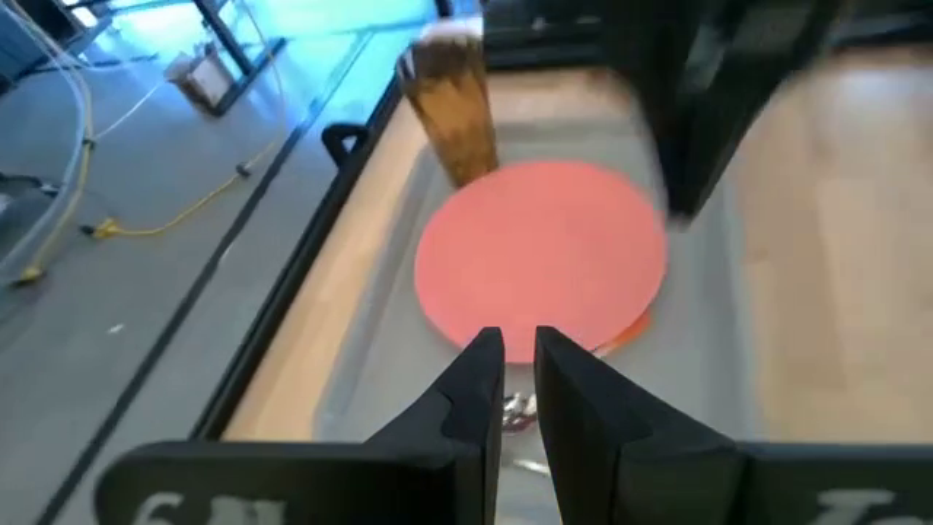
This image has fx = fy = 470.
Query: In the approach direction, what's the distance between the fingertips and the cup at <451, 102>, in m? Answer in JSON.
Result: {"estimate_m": 0.396}
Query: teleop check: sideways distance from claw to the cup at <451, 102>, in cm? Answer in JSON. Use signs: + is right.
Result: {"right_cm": -3.1}
